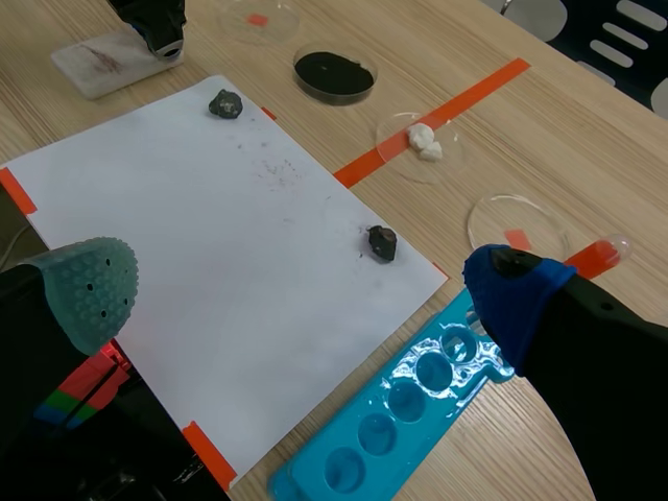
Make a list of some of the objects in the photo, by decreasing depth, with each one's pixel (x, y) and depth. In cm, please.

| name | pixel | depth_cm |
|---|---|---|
| black chair | [648, 69] | 97.5 |
| petri dish with black powder | [330, 73] | 42.8 |
| white chalk chunk | [421, 136] | 38.6 |
| white chalk chunk | [433, 152] | 38.3 |
| dark rock | [228, 103] | 36.4 |
| dark rock | [382, 241] | 31.5 |
| white paper sheet | [261, 288] | 29.7 |
| blue test tube rack | [367, 451] | 23.9 |

